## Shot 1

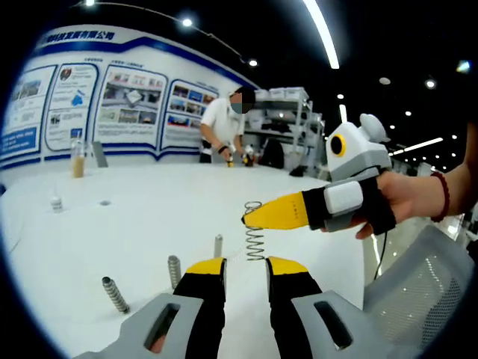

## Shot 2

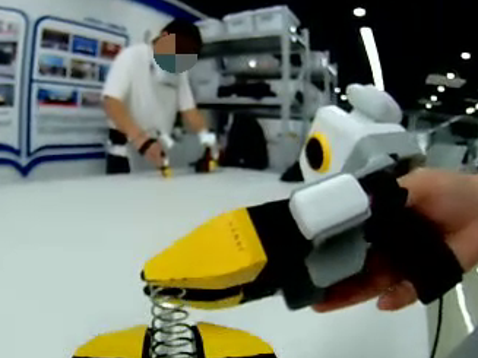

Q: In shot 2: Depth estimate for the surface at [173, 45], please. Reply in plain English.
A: That's 134 cm.
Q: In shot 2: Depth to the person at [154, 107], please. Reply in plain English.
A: About 152 cm.
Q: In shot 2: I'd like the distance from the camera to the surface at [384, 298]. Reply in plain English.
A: Close to 17 cm.
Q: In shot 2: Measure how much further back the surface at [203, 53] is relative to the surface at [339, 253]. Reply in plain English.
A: Estimated 275 cm.
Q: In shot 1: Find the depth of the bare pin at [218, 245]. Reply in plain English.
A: Its depth is about 22 cm.
